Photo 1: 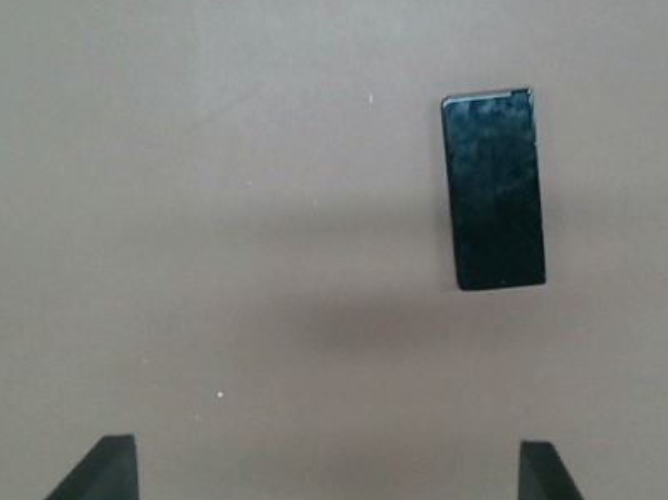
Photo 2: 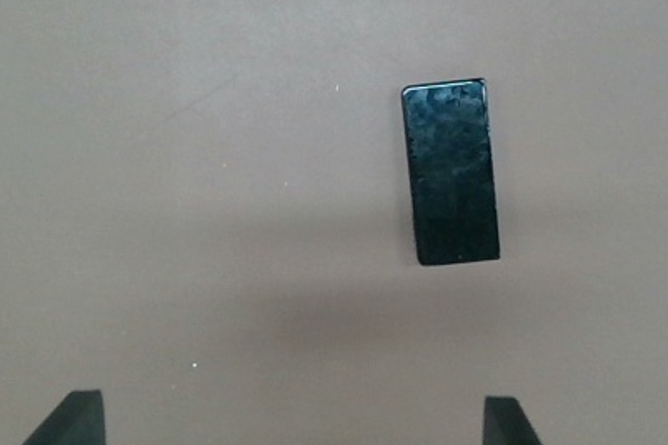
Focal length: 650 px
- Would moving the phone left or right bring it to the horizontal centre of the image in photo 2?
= left
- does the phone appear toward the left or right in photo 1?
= right
